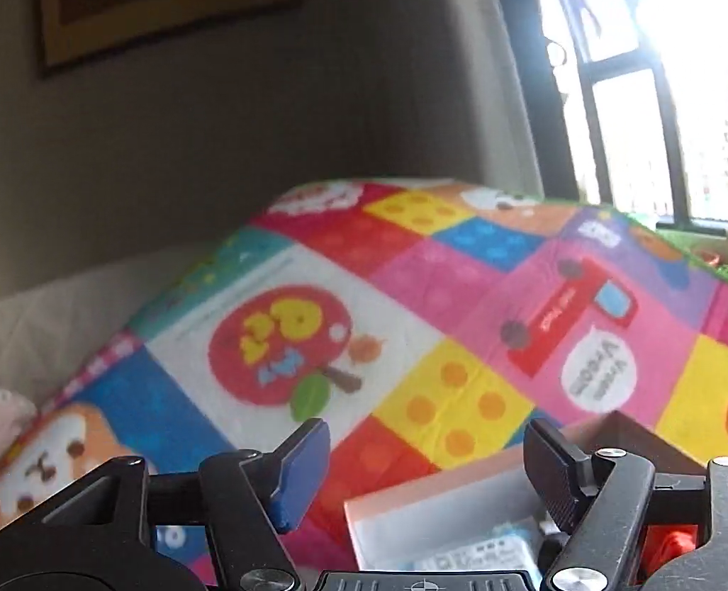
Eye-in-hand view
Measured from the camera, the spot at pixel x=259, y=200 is 122.0 centimetres away.
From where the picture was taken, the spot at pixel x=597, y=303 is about 47.7 centimetres away.
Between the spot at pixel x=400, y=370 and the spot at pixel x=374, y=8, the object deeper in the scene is the spot at pixel x=374, y=8.
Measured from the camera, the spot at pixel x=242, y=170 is 120.7 centimetres away.
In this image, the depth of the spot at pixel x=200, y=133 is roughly 117.8 centimetres.
